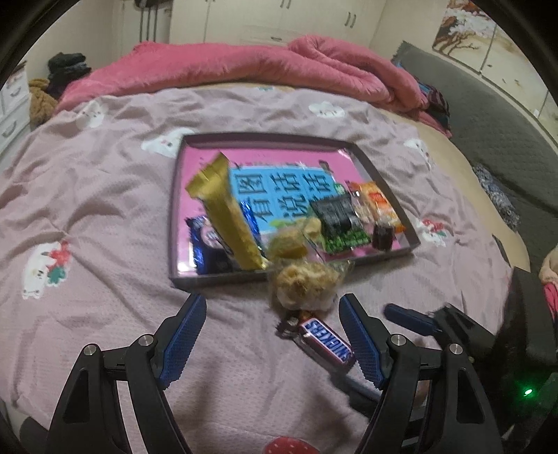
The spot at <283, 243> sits 18.6 cm from the camera.
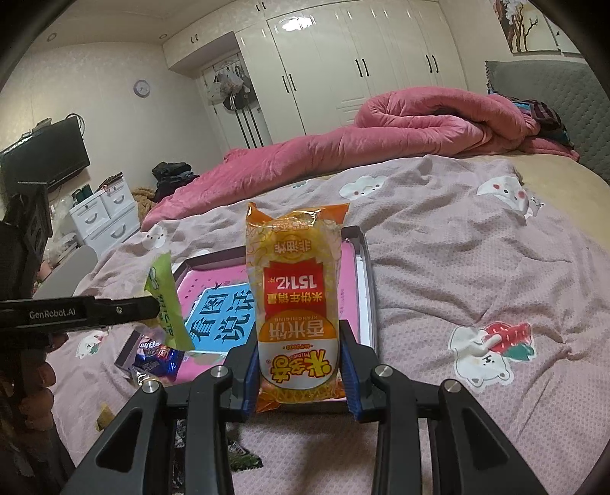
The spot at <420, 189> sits 36.5 cm from the camera.
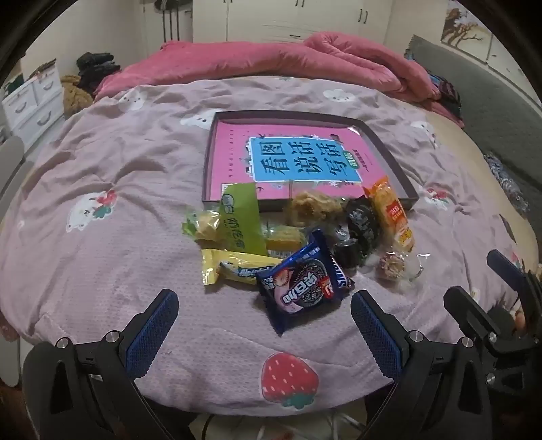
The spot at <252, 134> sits 33.5 cm from the camera.
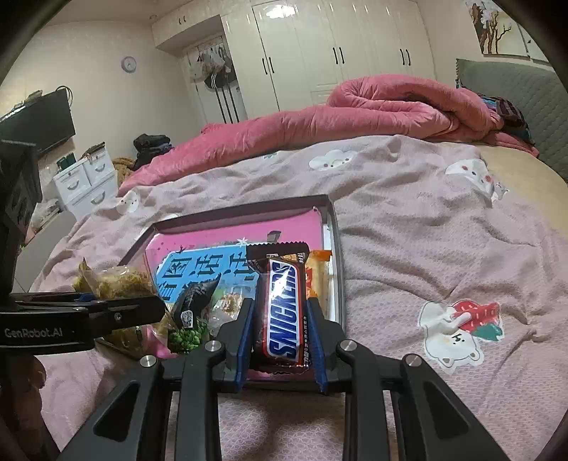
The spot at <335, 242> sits 20.5 cm from the camera.
